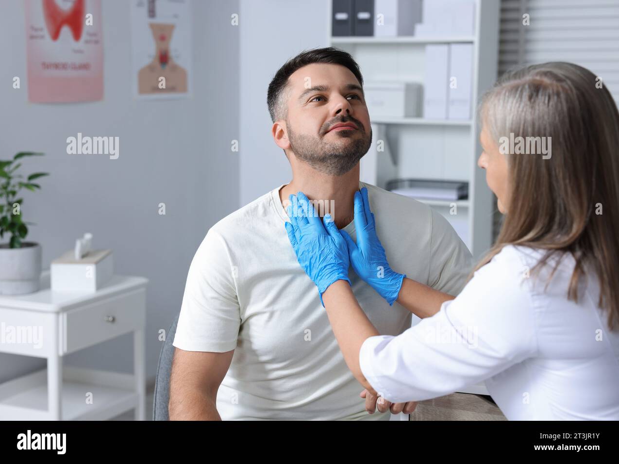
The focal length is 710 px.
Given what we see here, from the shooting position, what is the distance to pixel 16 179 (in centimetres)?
263

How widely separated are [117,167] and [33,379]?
97 centimetres

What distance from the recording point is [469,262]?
5.38ft

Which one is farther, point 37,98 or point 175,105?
point 175,105

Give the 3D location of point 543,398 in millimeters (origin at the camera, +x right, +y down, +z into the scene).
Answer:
(357, 254, 1089)

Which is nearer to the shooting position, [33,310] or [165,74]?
[33,310]

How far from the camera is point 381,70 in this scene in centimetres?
340

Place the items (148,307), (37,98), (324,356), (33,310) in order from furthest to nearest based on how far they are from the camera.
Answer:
(148,307)
(37,98)
(33,310)
(324,356)

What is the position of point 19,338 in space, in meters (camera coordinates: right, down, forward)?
(-0.95, 0.35, 2.33)

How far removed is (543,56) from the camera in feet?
10.7

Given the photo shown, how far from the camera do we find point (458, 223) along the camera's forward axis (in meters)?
3.15

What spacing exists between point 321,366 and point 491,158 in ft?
1.95

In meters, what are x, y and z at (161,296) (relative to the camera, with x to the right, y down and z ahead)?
(-0.71, 0.31, 3.45)

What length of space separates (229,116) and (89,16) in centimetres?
105

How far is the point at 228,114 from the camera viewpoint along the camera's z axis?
381 cm

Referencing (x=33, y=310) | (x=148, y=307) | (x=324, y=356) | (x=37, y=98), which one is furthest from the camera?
(x=148, y=307)

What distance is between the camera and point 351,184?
1.59 metres

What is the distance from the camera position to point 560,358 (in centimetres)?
105

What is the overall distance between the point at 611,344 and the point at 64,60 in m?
2.41

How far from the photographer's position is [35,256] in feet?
7.80

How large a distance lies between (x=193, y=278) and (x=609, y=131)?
829 mm

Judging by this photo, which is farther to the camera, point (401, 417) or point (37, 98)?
point (37, 98)

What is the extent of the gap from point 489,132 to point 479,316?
0.97ft
